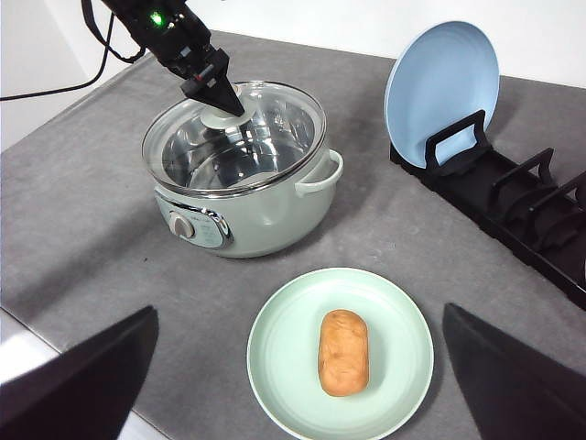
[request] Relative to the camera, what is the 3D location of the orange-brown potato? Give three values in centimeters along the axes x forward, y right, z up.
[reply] (41.0, 4.1, -13.7)
